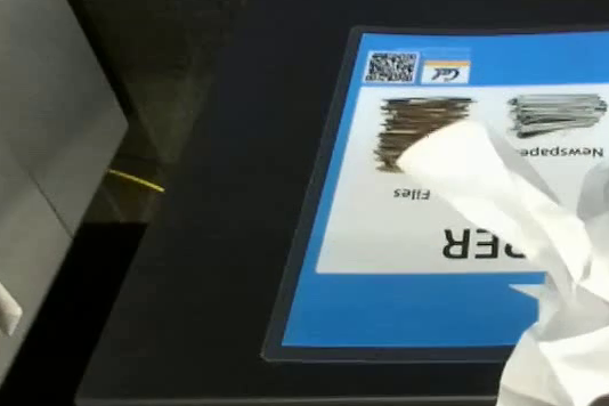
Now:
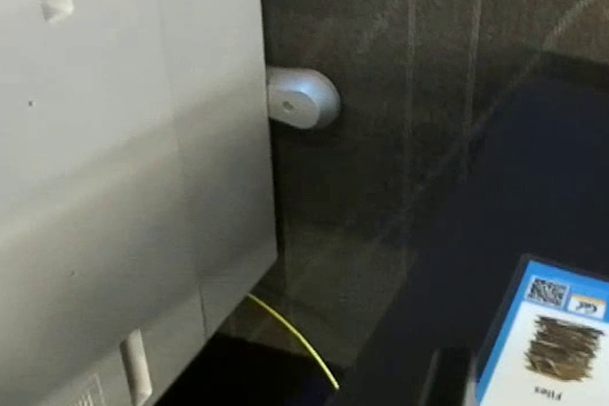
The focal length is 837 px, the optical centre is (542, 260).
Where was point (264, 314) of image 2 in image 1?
[143, 189]
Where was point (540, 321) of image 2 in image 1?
[387, 106]
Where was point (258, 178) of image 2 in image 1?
[61, 34]
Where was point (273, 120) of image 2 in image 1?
out of view
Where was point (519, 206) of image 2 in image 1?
out of view
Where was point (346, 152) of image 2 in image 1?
out of view
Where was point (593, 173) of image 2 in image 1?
out of view
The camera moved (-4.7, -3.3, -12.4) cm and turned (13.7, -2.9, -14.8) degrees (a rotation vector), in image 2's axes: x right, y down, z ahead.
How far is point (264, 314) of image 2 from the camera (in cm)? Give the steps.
Same point in image 1: (143, 189)
Lens distortion: small
With the camera's turn undone = (143, 189) rotated by (-13.7, 2.9, 14.8) degrees = (201, 295)
Parallax in x = 201 - 264 = -63 px
Pixels from centre = 201 - 542 = -341 px
Depth = (focal length * move right - pixels from centre * move ahead) / parallax = (837 * (-4.7) - (-341) * (-12.4)) / (-63) = (-3933.9 - 4228.4) / (-63) = -8162.3 / (-63) = 129.6 cm
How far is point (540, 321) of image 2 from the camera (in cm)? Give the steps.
Same point in image 1: (387, 106)
Lens distortion: small
With the camera's turn undone = (387, 106) rotated by (-13.7, 2.9, 14.8) degrees = (451, 278)
Parallax in x = 451 - 540 = -89 px
Pixels from centre = 451 - 542 = -91 px
Depth = (focal length * move right - pixels from centre * move ahead) / parallax = (837 * (-4.7) - (-91) * (-12.4)) / (-89) = (-3933.9 - 1128.4) / (-89) = -5062.3 / (-89) = 56.9 cm
